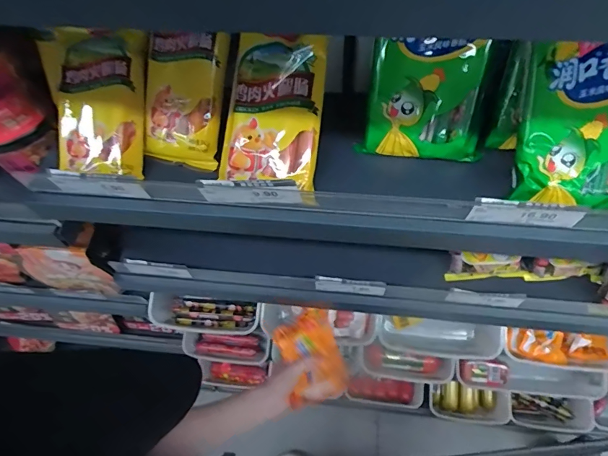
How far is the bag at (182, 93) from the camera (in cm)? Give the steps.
Edges: (190, 32), (177, 163)
Real size ≈ 14.2 cm
Size in pixels = √((190 - 177)² + (163 - 32)²) = 132 px
Focal length ≈ 420 px
Distance from the camera = focal length × real size / size in pixels = 420 × 14.2 / 132 = 45.2 cm
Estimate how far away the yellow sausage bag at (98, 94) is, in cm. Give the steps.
Edges: (89, 28), (89, 173)
Real size ≈ 15.3 cm
Size in pixels = 173 - 28 = 145 px
Distance from the camera = focal length × real size / size in pixels = 420 × 15.3 / 145 = 44.3 cm
